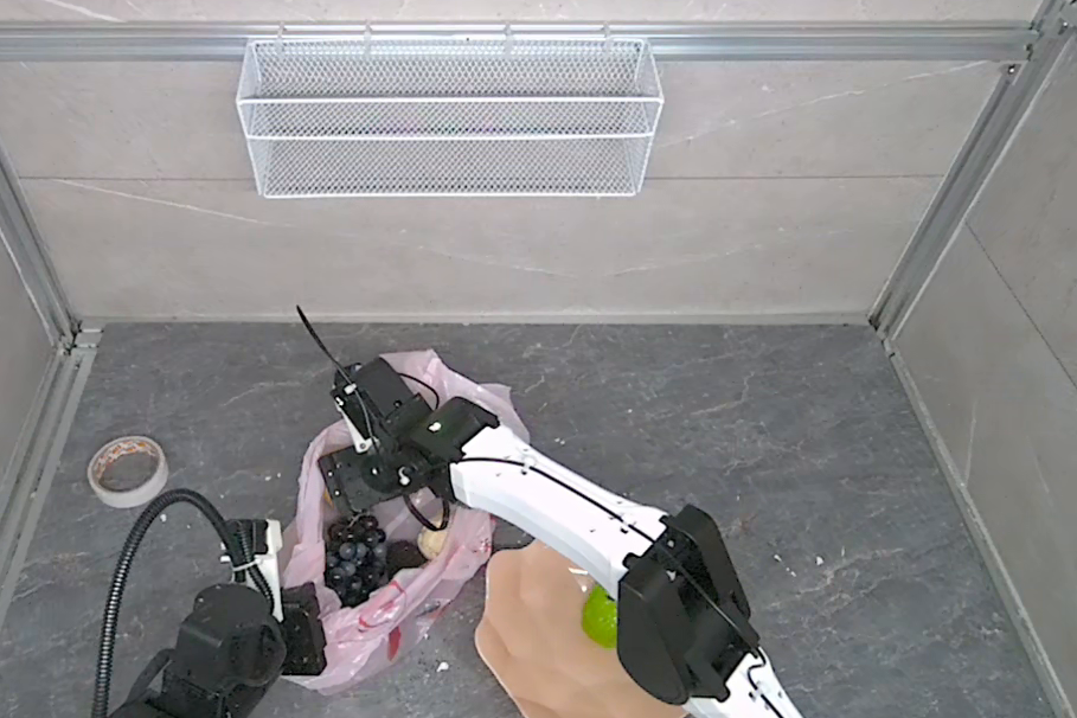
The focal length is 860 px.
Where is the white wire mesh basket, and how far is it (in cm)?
(321, 128), 95.6 cm
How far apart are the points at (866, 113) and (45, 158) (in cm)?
99.1
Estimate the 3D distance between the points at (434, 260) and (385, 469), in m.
0.442
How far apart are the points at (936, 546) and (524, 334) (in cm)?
56.9
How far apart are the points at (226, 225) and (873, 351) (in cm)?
91.1
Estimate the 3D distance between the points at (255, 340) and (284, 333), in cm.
4.3
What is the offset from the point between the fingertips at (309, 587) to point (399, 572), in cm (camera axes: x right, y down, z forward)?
9.0, -1.6, -1.1
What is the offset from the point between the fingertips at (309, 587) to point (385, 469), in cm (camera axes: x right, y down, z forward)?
7.7, -11.9, -3.2
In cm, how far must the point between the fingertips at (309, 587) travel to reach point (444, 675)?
17.6
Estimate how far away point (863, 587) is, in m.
0.972
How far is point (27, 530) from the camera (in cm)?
104.3
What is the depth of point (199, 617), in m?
0.637
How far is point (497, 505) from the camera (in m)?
0.713
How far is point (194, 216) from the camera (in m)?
1.124
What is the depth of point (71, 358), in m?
1.226
